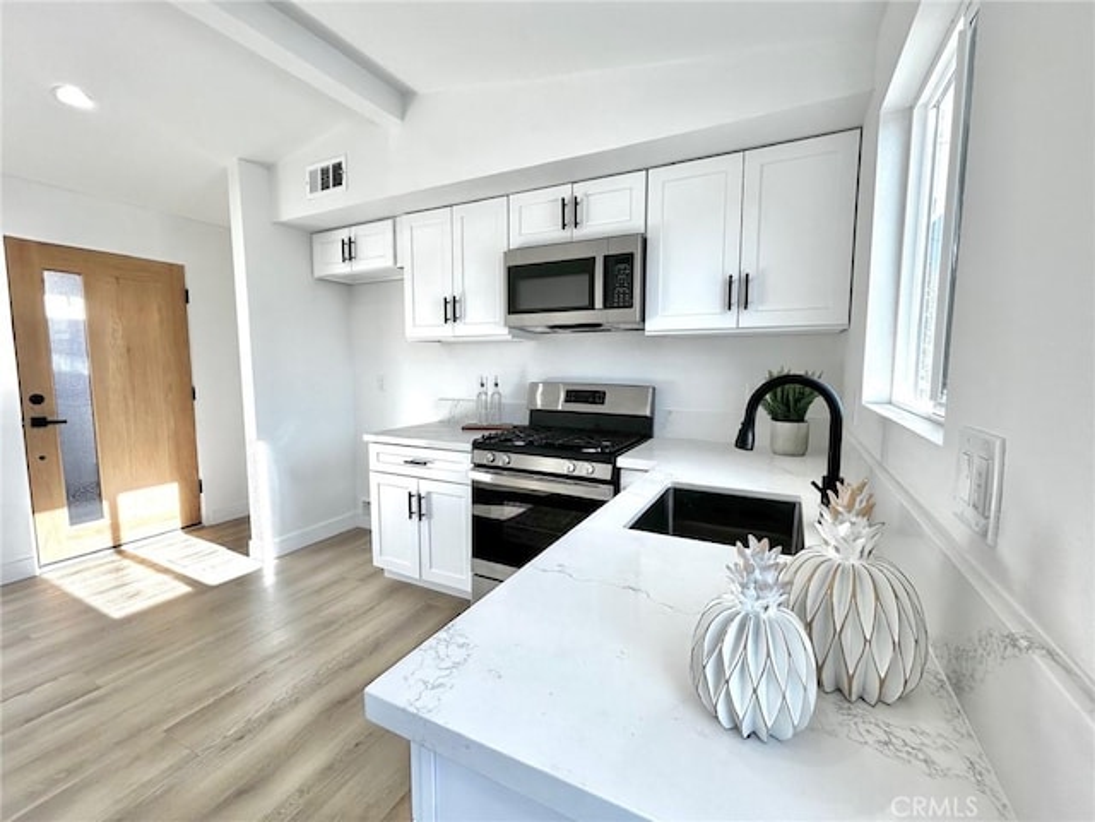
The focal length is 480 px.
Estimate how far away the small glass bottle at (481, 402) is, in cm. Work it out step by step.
Opposite edges: (481, 376), (480, 424)
True size ≈ 30.7 cm
Size in the image = √((481 - 480)² + (424 - 376)²) = 48 px
Distance from the camera = focal length · true size / size in the image = 480 · 30.7 / 48 = 307.0 cm
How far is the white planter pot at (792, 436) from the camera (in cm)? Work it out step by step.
Opposite edges: (770, 438), (809, 438)
True size ≈ 17.2 cm
Size in the image = 809 - 770 = 39 px
Distance from the camera = focal length · true size / size in the image = 480 · 17.2 / 39 = 211.7 cm
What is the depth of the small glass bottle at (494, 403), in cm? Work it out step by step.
Opposite edges: (495, 376), (495, 424)
True size ≈ 30.2 cm
Size in the image = 424 - 376 = 48 px
Distance from the camera = focal length · true size / size in the image = 480 · 30.2 / 48 = 302.0 cm
